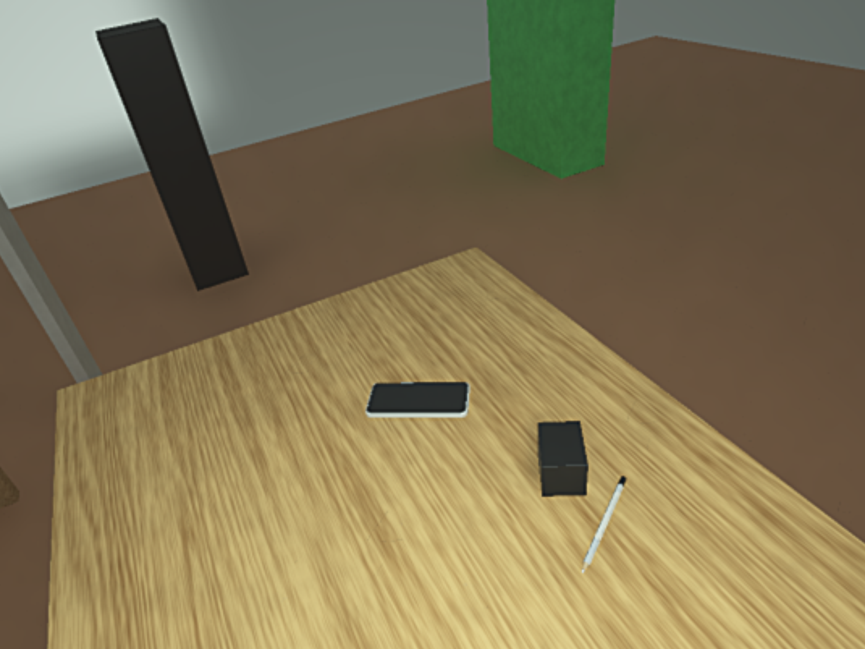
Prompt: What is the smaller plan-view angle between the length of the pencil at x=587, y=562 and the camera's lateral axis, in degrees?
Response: 60°

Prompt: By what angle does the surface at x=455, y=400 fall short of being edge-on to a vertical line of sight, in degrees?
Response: 90°

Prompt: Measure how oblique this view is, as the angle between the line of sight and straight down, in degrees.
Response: 56°

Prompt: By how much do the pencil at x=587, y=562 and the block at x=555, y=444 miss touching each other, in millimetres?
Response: 26 mm

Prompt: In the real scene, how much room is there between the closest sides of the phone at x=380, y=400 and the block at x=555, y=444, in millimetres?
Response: 112 mm

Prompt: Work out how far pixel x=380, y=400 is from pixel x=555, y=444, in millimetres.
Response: 268 mm

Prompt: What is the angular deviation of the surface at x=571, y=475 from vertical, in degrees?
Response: 1°

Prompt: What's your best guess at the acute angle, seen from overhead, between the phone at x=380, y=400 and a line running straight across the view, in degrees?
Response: 6°

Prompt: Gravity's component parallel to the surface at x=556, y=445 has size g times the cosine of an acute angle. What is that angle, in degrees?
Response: 90°

